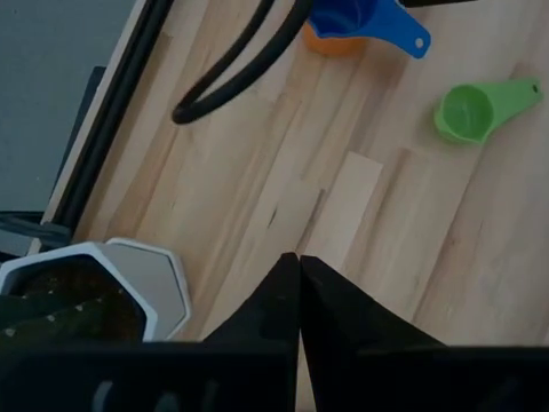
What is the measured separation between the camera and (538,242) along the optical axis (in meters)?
0.405

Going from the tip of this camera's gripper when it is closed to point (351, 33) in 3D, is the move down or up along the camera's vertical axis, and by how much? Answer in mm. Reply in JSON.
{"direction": "up", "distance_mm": 188}

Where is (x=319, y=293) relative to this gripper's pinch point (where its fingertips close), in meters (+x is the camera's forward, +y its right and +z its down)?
(-0.031, 0.001, -0.002)

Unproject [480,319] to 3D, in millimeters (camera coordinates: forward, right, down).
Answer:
(403, 226, 124)

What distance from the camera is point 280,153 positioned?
415 millimetres

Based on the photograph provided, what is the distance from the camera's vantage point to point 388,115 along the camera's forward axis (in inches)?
16.29

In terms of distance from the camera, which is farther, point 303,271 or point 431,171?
point 431,171

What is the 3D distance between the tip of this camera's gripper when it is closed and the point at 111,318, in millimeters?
237

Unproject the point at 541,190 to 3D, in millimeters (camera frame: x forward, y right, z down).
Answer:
(407, 294, -17)

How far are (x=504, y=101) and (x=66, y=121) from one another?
4.423 feet

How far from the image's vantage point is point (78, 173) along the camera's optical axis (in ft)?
1.336

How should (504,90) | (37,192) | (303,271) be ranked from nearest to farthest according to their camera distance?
(303,271) → (504,90) → (37,192)

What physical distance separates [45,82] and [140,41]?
1.144 metres

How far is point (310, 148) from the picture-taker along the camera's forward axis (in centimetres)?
41.4

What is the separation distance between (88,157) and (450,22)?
1.415 ft

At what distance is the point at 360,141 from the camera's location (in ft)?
1.356

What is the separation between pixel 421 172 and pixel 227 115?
0.740 feet

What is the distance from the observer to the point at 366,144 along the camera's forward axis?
0.413m

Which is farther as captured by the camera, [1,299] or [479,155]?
[479,155]

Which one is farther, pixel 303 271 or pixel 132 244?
pixel 132 244

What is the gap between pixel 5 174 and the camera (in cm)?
129.5

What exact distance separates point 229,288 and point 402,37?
31.5 centimetres

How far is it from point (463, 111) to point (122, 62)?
1.231ft

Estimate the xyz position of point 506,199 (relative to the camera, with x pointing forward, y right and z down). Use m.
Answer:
(0.407, 0.255, -0.007)

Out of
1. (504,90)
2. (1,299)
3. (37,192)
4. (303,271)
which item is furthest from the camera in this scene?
(37,192)

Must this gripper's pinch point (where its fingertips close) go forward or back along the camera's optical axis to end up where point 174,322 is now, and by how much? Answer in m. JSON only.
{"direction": "forward", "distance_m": 0.239}

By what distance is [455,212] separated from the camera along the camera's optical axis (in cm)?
40.8
